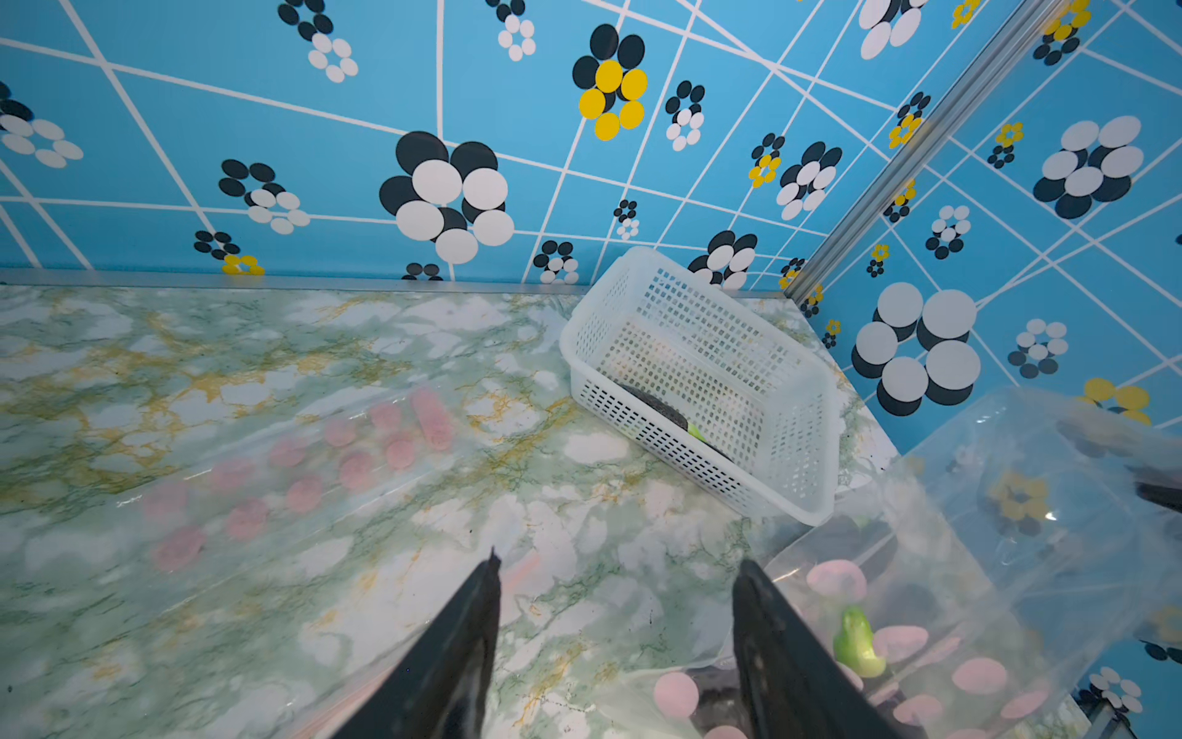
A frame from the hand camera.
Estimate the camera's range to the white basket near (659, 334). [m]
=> I'd estimate 0.668 m.
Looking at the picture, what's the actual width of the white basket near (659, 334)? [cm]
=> The white basket near (659, 334): about 35.8 cm.
